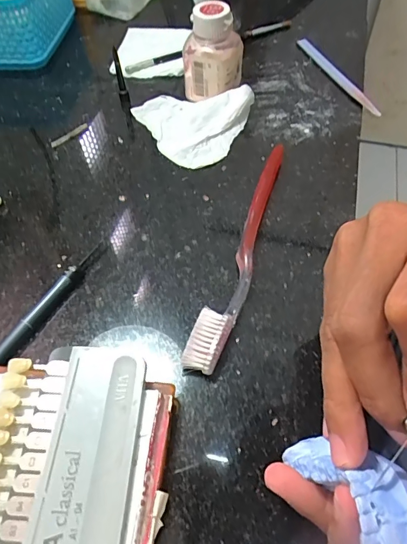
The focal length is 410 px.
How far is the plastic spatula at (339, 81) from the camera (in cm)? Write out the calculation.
Edge pixels: (299, 40), (379, 116)
Physical span across the line of sight ≈ 10.3 cm
Apparent span = √((379 − 299)² + (116 − 40)²) = 110 px
Depth = focal length × physical span ÷ apparent span = 410 × 10.3 ÷ 110 = 38.4 cm
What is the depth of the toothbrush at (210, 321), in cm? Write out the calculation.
Edge pixels: (283, 149), (185, 371)
Physical span across the line of sight ≈ 15.7 cm
Apparent span = √((283 − 185)² + (371 − 149)²) = 243 px
Depth = focal length × physical span ÷ apparent span = 410 × 15.7 ÷ 243 = 26.5 cm
